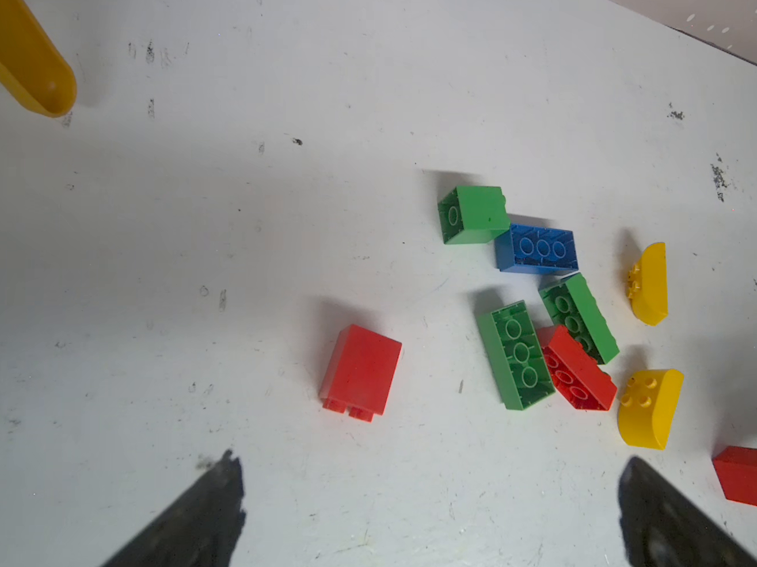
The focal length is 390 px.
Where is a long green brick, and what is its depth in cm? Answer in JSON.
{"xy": [566, 298], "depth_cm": 29.5}
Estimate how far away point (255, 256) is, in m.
0.233
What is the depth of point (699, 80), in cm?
53.1
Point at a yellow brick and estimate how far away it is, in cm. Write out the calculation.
Location: (651, 394)
Edge pixels: (636, 445), (656, 370)
Size in pixels = sqrt((656 - 636)**2 + (445 - 370)**2) = 78 px
Actual size ~ 5.7 cm
Depth = focal length * actual size / size in pixels = 390 * 5.7 / 78 = 28.5 cm
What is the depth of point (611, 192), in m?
0.389
